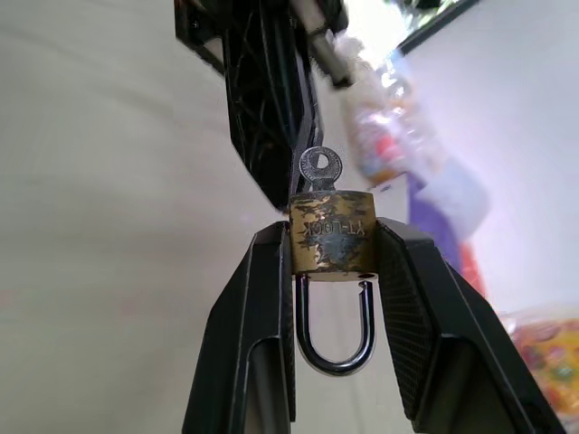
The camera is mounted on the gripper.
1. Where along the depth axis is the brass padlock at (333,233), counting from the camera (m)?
0.094
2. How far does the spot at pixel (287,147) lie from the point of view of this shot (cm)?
11.5
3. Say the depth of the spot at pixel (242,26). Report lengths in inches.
4.7
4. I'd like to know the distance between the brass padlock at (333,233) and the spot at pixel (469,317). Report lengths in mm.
40
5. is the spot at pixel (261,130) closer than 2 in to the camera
nope
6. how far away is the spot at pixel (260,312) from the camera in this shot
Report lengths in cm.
6.4
